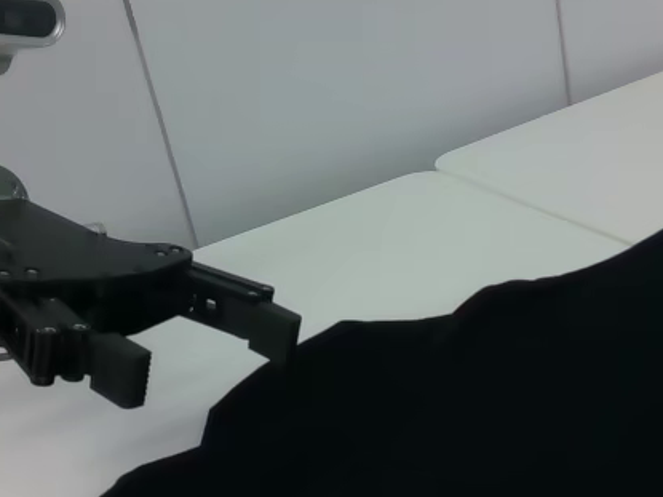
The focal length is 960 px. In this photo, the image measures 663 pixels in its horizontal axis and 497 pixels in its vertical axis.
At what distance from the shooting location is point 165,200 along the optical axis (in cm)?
84.9

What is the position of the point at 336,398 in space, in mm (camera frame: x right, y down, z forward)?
(2, 82, 532)

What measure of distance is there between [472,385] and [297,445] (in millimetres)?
96

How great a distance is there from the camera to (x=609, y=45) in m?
0.95

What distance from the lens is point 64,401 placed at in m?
0.61

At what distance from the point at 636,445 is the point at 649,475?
0.072ft

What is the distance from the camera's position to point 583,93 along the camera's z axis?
0.96 metres

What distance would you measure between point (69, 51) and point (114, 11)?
0.161 feet

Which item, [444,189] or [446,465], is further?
[444,189]

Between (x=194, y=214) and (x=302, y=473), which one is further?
(x=194, y=214)

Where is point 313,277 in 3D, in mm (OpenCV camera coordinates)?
(-13, 21, 698)

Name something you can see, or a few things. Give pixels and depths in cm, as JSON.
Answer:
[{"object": "shirt", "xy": [470, 443], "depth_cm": 47.1}]

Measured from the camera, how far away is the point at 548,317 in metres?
0.56

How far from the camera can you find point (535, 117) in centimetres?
94.8

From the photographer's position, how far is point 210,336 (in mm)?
651

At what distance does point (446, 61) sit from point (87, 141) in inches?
13.14

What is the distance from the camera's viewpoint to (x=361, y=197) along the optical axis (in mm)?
830

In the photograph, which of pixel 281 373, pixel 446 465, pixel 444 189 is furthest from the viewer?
pixel 444 189
